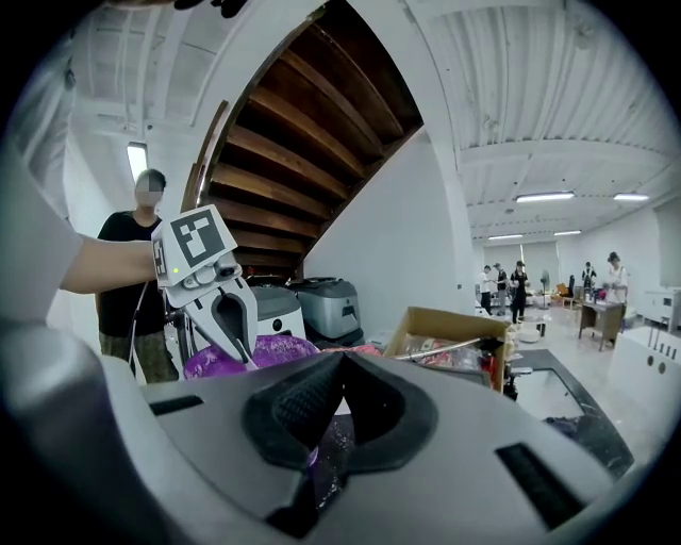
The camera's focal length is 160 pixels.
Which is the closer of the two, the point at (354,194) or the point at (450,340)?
the point at (450,340)
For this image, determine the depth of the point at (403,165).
1.28 m
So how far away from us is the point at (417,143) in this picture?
1.19 m
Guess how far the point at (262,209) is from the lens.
1.29 m
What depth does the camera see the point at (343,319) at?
1.21 m
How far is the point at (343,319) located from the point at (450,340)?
0.75 m
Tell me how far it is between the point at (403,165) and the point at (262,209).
1.36 m
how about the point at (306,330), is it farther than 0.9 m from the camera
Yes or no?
yes
